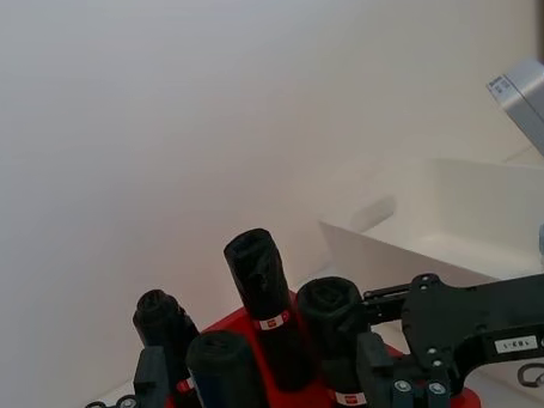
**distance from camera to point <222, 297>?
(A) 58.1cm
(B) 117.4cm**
(A) 58.1cm

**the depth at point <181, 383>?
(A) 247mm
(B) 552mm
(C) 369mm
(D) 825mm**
(C) 369mm

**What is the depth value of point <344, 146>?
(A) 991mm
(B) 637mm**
(B) 637mm

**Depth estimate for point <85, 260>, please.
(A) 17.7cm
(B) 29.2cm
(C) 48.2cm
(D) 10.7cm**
(C) 48.2cm

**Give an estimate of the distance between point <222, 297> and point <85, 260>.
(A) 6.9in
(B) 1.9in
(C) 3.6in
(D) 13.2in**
(A) 6.9in

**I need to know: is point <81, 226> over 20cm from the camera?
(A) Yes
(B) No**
(A) Yes

